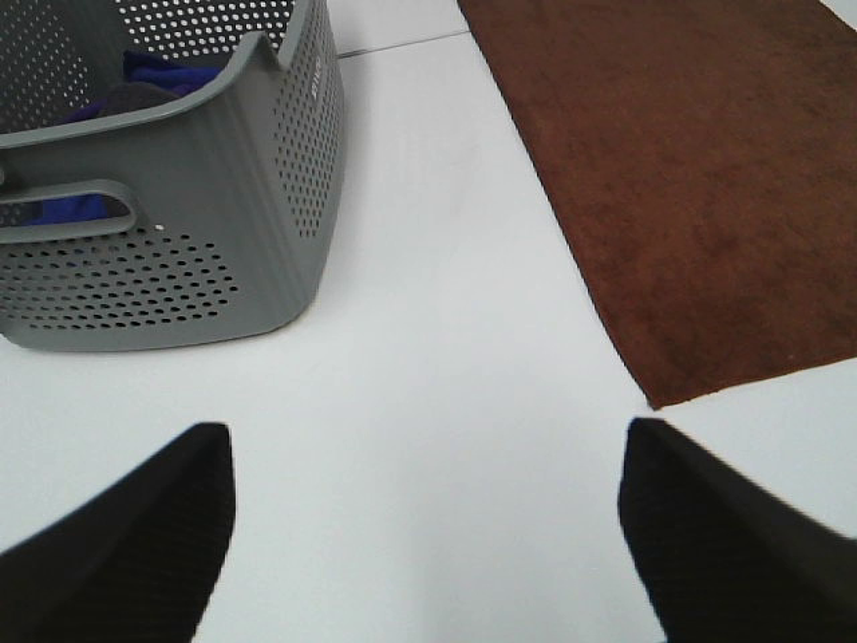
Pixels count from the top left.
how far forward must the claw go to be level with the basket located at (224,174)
~25.4 cm
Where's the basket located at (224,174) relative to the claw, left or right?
left
